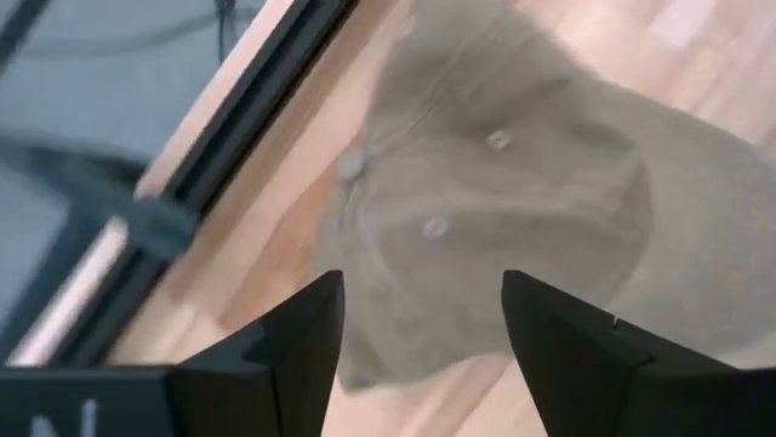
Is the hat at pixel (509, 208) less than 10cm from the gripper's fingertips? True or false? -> true
